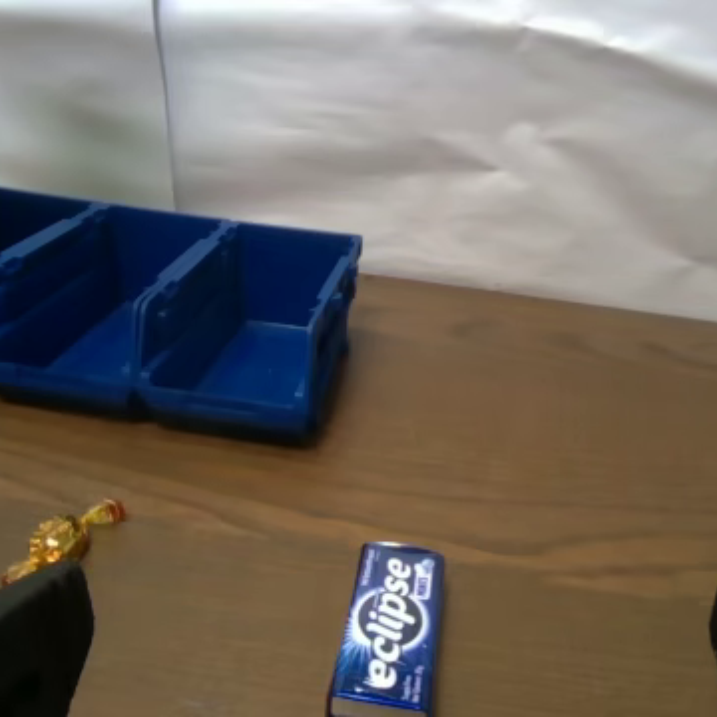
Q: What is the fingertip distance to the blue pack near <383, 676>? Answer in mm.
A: Roughly 165 mm.
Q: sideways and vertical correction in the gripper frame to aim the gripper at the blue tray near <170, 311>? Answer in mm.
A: The gripper should go 146 mm to the left and 81 mm down.
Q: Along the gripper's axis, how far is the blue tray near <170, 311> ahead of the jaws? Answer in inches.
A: About 11 in along the axis.
